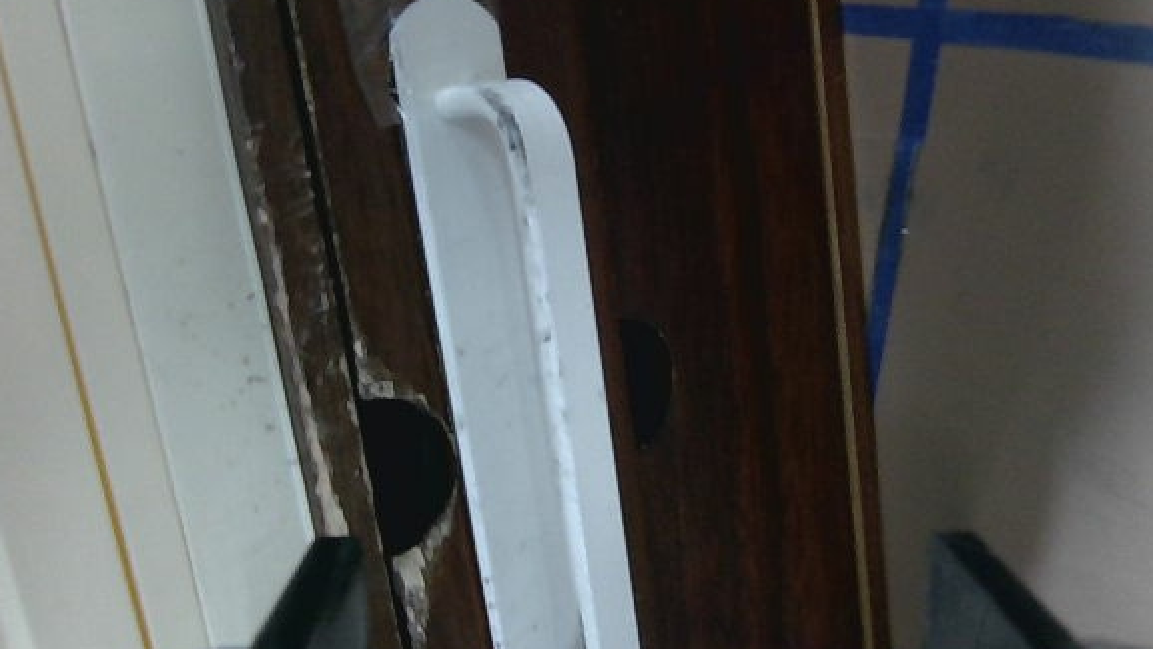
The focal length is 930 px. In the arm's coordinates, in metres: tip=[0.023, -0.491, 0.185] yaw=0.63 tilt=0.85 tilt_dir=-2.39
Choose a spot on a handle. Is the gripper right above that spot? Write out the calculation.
Handle: pixel (489, 150)
Spot straight below the gripper: (1090, 321)
Gap right in the picture ≈ -0.077 m
Gap up in the picture ≈ 0.057 m
Picture right, in the arm's axes = (cos(yaw), sin(yaw)) = (cos(0.63), sin(0.63)) = (0.808, 0.589)
Picture up, in the arm's axes = (-sin(yaw), cos(yaw)) = (-0.589, 0.808)
Move = gap right * picture right + gap up * picture up = -0.077 * (0.808, 0.589) + 0.057 * (-0.589, 0.808) = (-0.096, 0.001) m
Goal = tip + move = (0.023, -0.491) + (-0.096, 0.001) = (-0.073, -0.490) m
Length of the move = sqrt((-0.096)^2 + 0.001^2) = 0.096 m
Lined up (within 0.02 m)? 0.096 >= 0.02, so no
